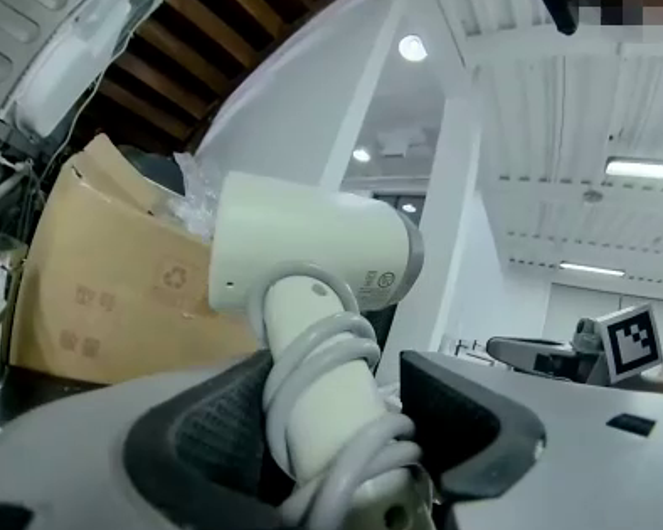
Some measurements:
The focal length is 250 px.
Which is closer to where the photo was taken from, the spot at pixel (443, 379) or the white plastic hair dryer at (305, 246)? The spot at pixel (443, 379).
